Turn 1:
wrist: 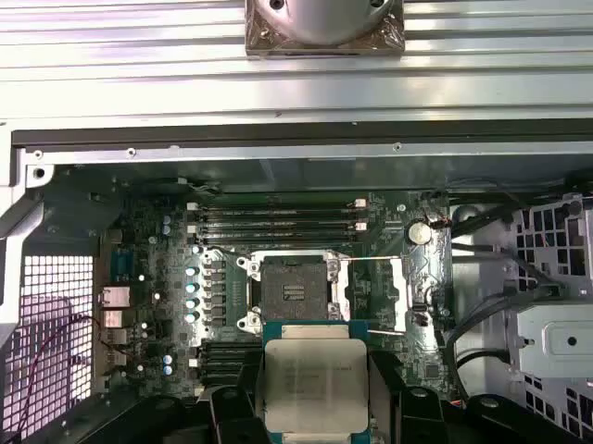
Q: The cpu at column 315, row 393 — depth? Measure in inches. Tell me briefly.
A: 6.0 in from the camera.
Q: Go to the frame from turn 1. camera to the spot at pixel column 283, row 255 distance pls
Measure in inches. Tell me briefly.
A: Close to 13.1 in.
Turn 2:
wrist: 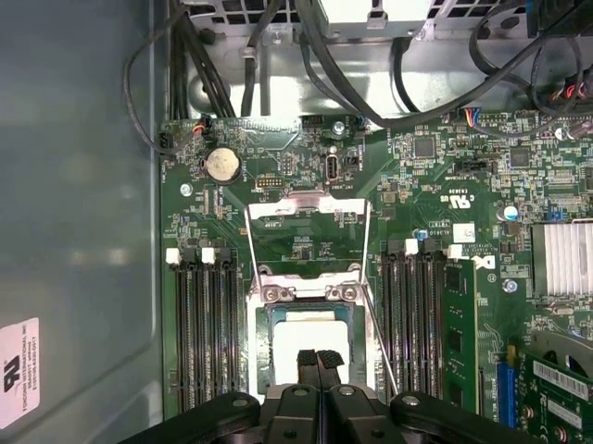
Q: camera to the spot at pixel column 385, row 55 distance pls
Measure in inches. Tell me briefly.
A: About 9.4 in from the camera.
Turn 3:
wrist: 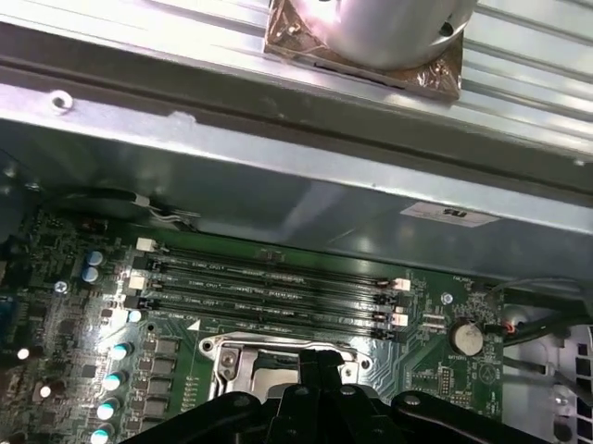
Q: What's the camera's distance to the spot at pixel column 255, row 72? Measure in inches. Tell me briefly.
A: That's 10.6 in.
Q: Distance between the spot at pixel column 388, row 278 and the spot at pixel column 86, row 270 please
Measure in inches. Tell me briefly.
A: Straight line: 6.8 in.
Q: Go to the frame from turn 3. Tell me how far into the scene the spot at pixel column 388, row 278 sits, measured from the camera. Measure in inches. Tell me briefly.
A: It's roughly 9.0 in from the lens.
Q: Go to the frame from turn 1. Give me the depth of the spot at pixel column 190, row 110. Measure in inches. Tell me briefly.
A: The camera is 14.4 in from the spot at pixel column 190, row 110.
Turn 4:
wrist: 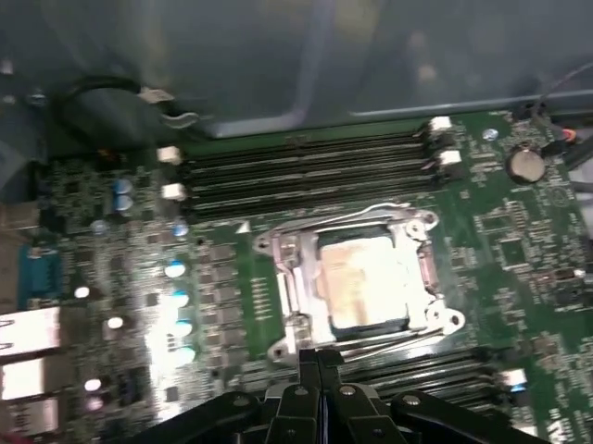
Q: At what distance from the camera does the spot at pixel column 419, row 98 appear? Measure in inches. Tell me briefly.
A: I'd estimate 8.0 in.
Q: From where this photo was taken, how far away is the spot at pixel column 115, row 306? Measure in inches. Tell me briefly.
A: It's roughly 7.1 in from the lens.
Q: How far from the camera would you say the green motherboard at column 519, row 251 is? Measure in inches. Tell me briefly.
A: The depth is 8.2 in.
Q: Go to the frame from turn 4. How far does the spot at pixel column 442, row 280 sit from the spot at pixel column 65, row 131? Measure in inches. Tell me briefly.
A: It comes to 7.8 in.
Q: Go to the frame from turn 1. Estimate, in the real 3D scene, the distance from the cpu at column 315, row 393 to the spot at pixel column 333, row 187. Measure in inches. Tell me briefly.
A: I'd say 8.2 in.
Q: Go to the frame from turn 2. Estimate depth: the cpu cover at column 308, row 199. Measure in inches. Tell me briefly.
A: I'd say 8.8 in.
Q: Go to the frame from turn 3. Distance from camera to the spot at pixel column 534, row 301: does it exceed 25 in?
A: Nope.
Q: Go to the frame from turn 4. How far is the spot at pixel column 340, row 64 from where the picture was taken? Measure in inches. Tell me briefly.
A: Roughly 6.4 in from the viewpoint.
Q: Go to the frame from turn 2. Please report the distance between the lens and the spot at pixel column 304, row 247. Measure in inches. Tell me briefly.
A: I'd say 8.8 in.
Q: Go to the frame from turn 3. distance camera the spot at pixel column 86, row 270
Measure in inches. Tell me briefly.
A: Somewhere near 7.6 in.
